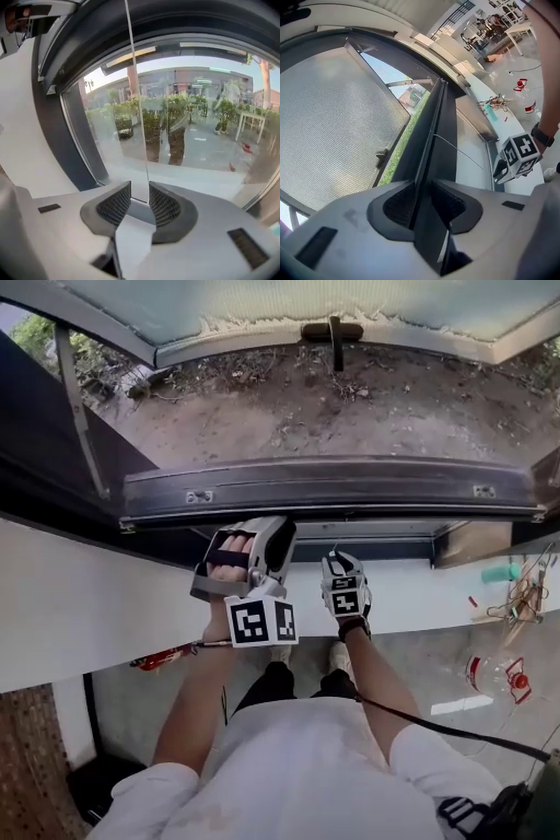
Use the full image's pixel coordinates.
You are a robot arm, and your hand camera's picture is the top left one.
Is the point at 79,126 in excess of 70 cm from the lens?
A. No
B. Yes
A. No
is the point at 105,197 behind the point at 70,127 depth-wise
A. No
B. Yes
A. No
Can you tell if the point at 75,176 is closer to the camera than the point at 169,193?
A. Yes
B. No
B. No
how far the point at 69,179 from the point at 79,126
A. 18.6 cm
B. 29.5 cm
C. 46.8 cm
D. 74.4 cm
B. 29.5 cm
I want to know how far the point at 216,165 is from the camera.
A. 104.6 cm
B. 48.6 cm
B. 48.6 cm
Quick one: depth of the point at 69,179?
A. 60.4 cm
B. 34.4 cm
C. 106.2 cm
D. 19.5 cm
B. 34.4 cm
